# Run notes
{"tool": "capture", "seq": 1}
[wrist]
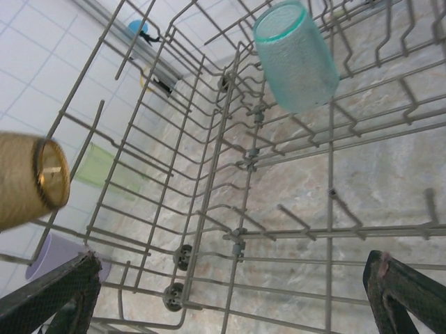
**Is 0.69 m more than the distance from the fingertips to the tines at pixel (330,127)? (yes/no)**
yes

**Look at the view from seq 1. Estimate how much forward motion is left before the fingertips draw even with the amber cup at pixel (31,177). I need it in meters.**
0.070

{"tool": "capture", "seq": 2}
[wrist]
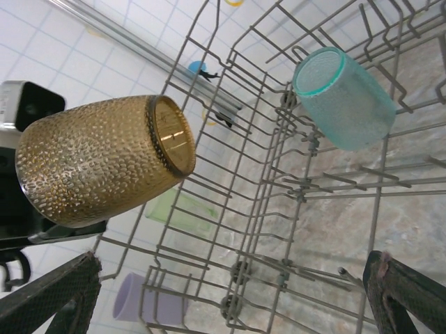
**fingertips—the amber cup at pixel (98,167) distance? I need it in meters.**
0.084

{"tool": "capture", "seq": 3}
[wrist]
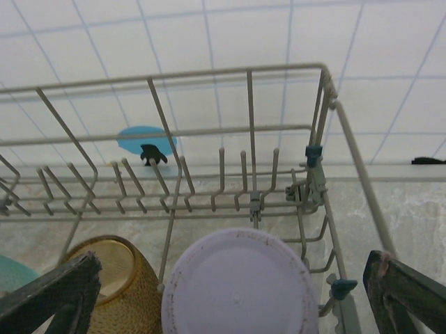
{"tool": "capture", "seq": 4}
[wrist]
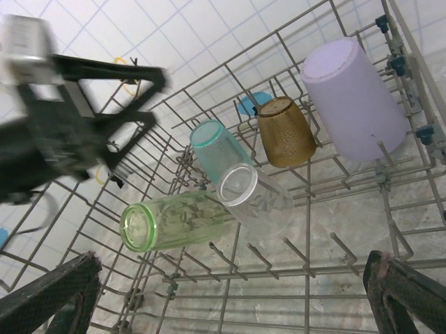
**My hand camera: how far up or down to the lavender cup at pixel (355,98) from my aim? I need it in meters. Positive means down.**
-0.018

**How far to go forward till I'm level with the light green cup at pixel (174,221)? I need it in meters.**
0.219

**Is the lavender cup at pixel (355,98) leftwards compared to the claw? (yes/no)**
no

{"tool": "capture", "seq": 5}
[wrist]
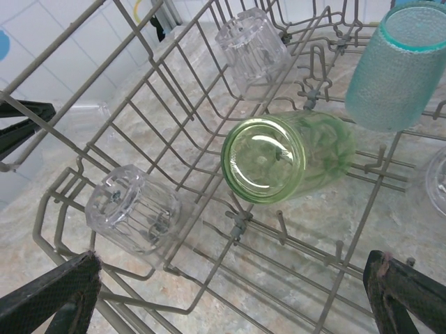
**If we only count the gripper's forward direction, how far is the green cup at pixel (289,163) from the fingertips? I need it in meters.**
0.092

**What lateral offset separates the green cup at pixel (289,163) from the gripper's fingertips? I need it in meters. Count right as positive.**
0.038

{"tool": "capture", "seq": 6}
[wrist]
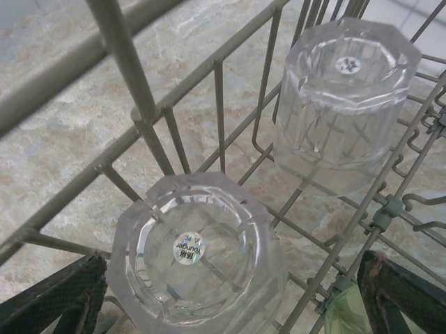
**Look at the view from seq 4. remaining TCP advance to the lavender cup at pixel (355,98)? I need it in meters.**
0.201

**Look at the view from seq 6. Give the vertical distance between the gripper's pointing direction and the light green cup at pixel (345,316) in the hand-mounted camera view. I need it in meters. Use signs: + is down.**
0.090

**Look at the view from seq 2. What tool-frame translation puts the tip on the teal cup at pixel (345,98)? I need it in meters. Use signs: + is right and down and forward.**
(0.108, -0.020, 0.190)

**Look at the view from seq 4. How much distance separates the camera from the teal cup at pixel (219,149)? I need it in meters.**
0.399

